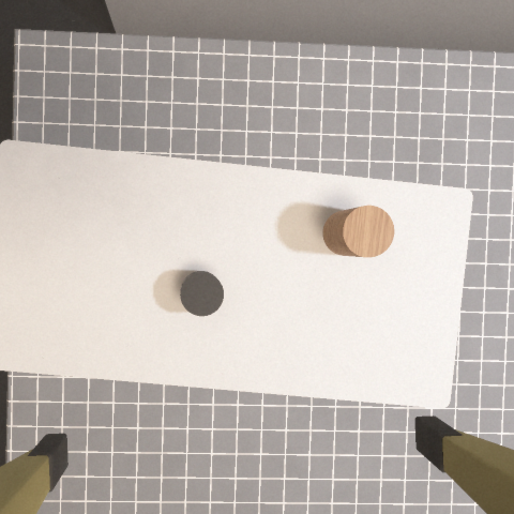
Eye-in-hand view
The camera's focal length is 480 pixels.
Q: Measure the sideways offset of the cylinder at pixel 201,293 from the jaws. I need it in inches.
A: From here, 0.4 in to the left.
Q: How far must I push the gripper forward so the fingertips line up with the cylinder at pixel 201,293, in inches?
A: About 11.0 in along the axis.
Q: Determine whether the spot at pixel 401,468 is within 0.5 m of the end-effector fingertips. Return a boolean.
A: True
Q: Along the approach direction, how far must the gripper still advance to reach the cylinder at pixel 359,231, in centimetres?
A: Still 25.1 cm.
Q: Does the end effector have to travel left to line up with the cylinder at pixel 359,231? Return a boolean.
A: False
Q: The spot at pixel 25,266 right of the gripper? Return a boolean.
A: False
